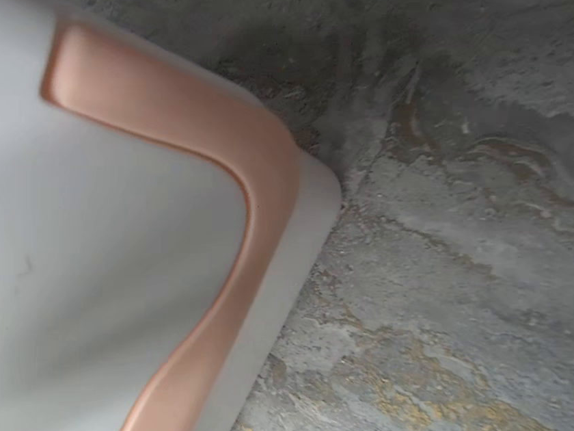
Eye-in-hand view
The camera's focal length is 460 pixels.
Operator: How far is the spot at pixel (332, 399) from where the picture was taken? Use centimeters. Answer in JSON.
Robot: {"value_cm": 28.0}
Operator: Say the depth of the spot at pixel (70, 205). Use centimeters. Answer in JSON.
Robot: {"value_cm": 9.4}
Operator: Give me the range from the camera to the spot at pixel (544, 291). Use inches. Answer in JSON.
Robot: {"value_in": 10.1}
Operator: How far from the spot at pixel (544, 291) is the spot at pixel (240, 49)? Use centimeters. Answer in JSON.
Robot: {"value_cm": 20.7}
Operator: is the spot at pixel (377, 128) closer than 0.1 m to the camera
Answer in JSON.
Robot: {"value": false}
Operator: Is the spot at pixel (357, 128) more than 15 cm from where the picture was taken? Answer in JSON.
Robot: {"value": true}
